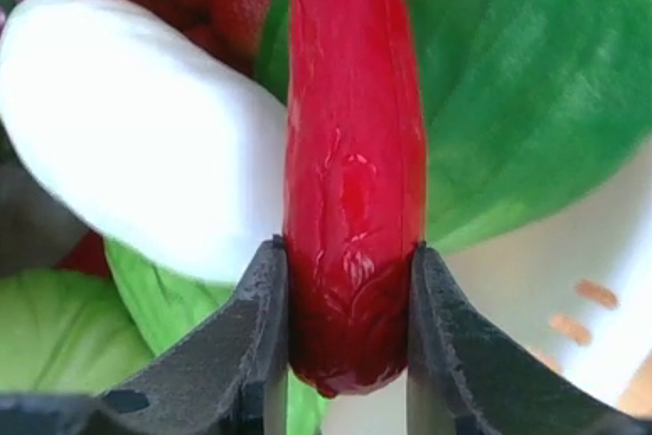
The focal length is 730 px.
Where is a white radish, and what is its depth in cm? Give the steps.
Pixel: (142, 125)
Opposite edges: (81, 216), (196, 46)
Span in pixels = √((196 - 81)² + (216 - 46)²) = 205 px
Real span ≈ 5.4 cm
Distance from the camera = focal length × real span / span in pixels = 730 × 5.4 / 205 = 19.2 cm
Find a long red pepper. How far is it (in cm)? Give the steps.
Pixel: (356, 159)
Opposite edges: (288, 116), (420, 97)
Span in pixels = √((420 - 288)² + (116 - 97)²) = 133 px
Real span ≈ 2.7 cm
Distance from the camera = focal length × real span / span in pixels = 730 × 2.7 / 133 = 14.8 cm
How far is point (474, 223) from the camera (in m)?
0.201
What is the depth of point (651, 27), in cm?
15.5
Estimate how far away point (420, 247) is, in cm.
13.8
